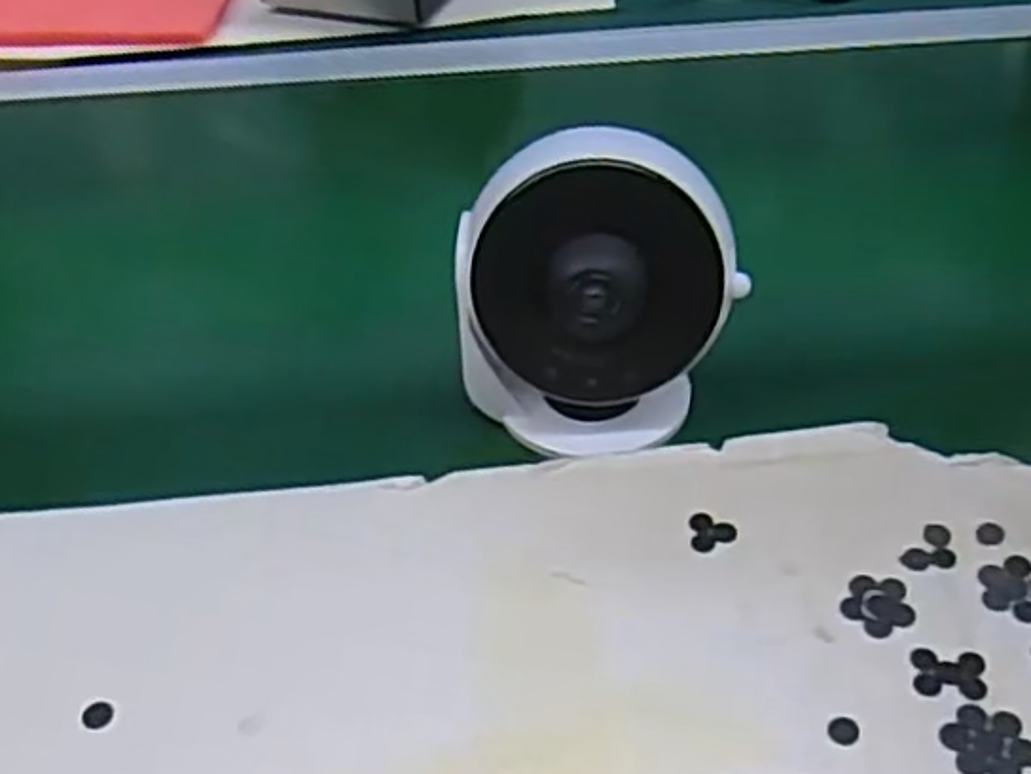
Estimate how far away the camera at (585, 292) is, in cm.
46.2
